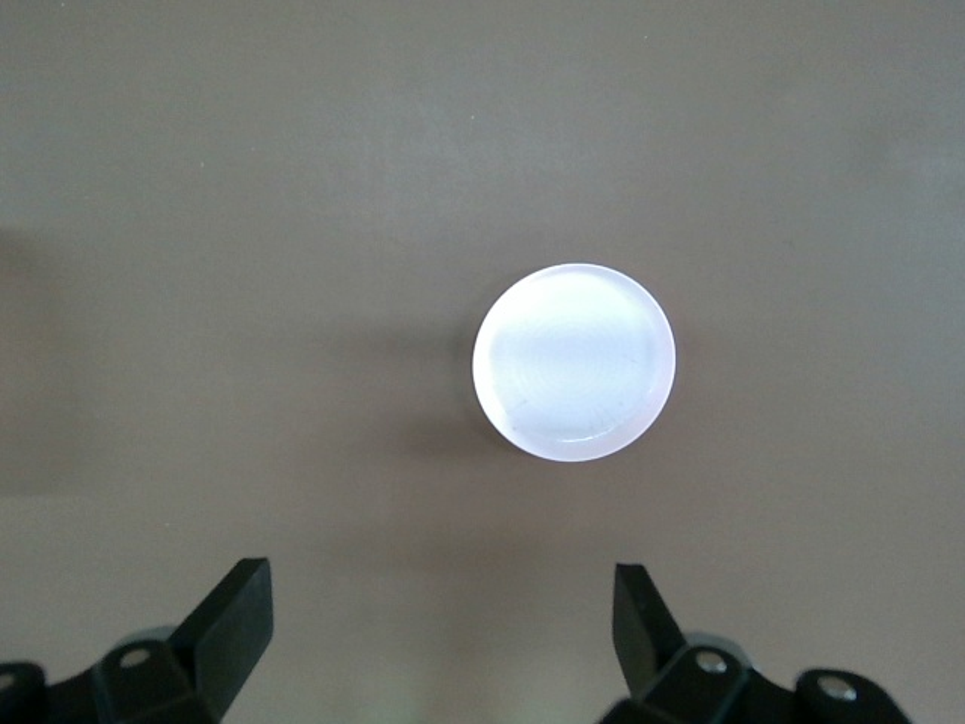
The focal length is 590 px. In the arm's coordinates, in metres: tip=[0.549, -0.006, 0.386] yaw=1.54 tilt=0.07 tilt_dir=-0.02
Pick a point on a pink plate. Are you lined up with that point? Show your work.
Pink plate: pixel (573, 364)
Spot straight below the gripper: (470, 351)
Offset right in the image ~ 0.096 m
Offset up in the image ~ -0.012 m
Image right, in the arm's axes = (cos(yaw), sin(yaw)) = (cos(1.54), sin(1.54)) = (0.031, 1.000)
Image up, in the arm's axes = (-sin(yaw), cos(yaw)) = (-1.000, 0.031)
Move = offset right * image right + offset up * image up = 0.096 * (0.031, 1.000) + (-0.012) * (-1.000, 0.031) = (0.015, 0.096) m
New position = tip + move = (0.549, -0.006) + (0.015, 0.096) = (0.564, 0.090) m
Distance to move = sqrt(0.015**2 + 0.096**2) = 0.097 m
Lined up (within 0.02 m)? 0.097 >= 0.02, so no
